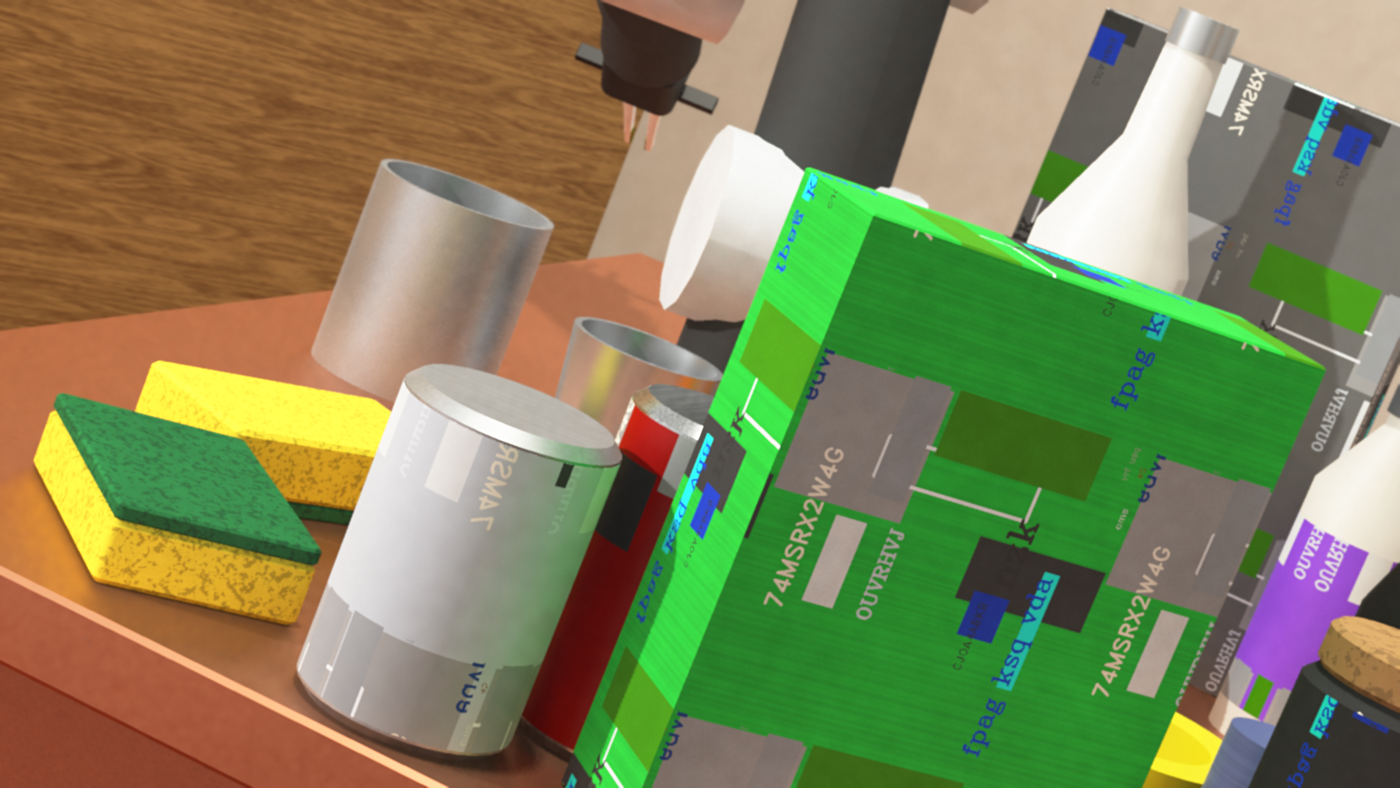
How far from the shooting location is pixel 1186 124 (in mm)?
1342

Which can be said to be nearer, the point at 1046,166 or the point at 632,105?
the point at 1046,166

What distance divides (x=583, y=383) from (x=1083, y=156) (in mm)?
332

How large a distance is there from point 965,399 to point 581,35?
12.923 ft

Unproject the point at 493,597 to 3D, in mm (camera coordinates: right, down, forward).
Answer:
(-64, 63, 908)

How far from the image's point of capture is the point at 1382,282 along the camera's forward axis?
4.524 feet

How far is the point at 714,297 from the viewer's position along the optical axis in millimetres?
1326

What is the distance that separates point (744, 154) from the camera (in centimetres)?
132.3

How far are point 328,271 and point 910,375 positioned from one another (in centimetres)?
379.0

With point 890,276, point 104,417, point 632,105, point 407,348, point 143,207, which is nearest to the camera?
point 890,276

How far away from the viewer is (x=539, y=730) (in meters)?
0.972

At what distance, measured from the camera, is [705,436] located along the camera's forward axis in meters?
0.918

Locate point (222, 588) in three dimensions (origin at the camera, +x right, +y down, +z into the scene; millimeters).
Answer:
(-160, 65, 977)

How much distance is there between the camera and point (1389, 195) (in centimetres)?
137.6

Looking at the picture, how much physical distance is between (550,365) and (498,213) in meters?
0.169

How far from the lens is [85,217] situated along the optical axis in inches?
167.13

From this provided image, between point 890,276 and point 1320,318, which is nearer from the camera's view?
point 890,276
